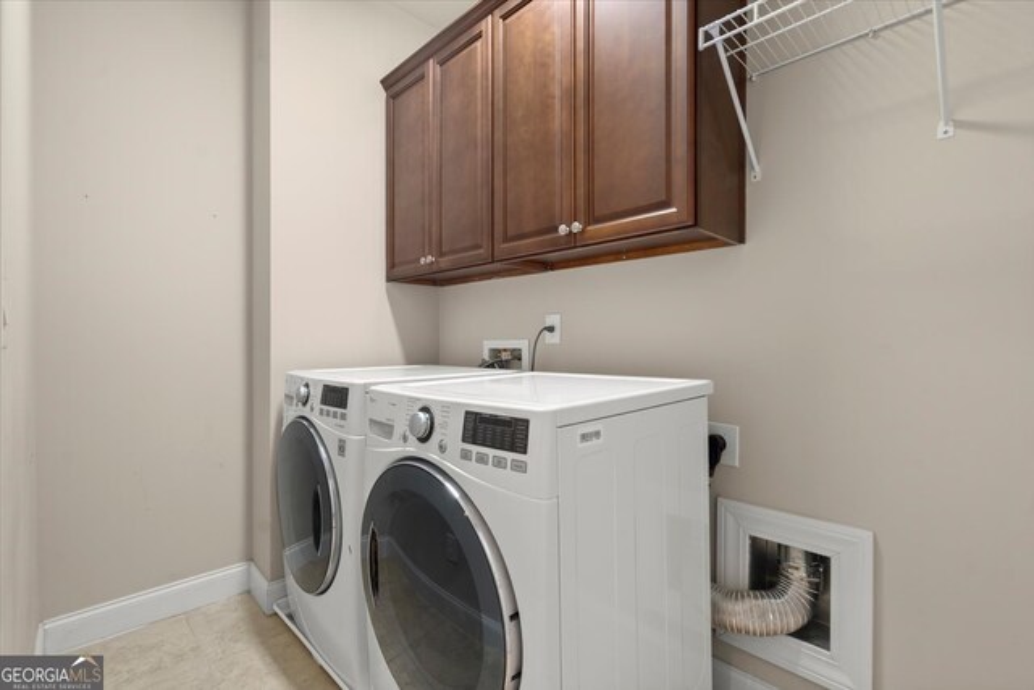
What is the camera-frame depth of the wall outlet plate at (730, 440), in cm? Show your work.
Edges: (724, 423), (725, 465)
Real span across the line of sight ≈ 13.2 cm
Span in pixels = sqrt((725 - 724)^2 + (465 - 423)^2) = 42 px
Focal length ≈ 470 px
Distance from the camera = focal length * real span / span in pixels = 470 * 13.2 / 42 = 147.7 cm
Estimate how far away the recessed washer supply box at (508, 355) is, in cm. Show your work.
Edges: (481, 354), (530, 356)
Real span across the line of sight ≈ 22.3 cm
Span in pixels = sqrt((530 - 481)^2 + (356 - 354)^2) = 49 px
Distance from the camera = focal length * real span / span in pixels = 470 * 22.3 / 49 = 213.9 cm
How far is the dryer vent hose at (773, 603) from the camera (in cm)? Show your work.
Edges: (711, 591), (815, 591)
Real span across the line of sight ≈ 29.1 cm
Span in pixels = 815 - 711 = 104 px
Distance from the camera = focal length * real span / span in pixels = 470 * 29.1 / 104 = 131.5 cm
